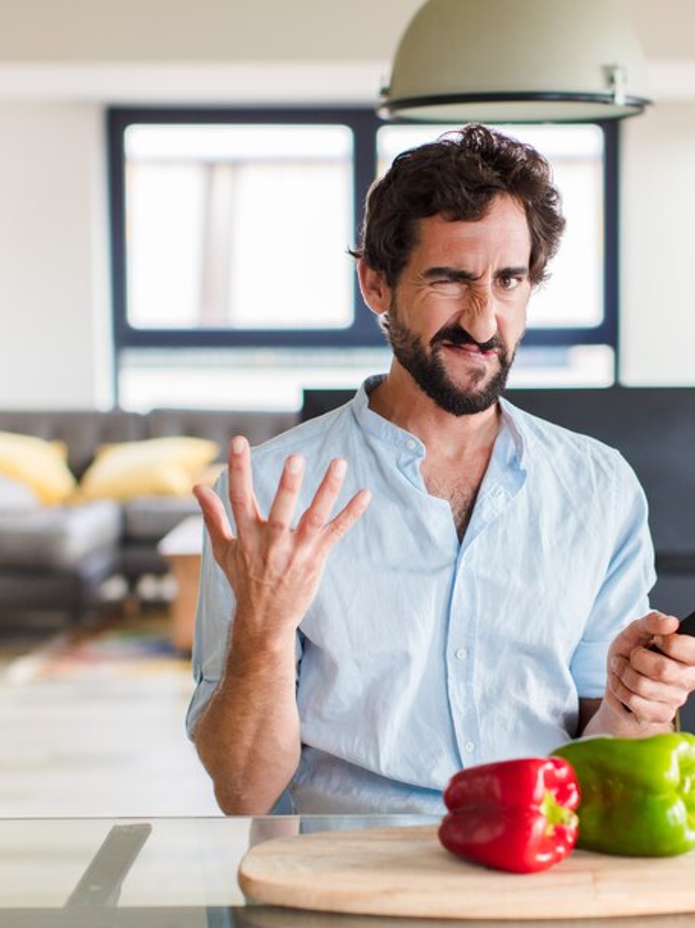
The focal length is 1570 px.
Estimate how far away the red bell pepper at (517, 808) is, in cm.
117.8
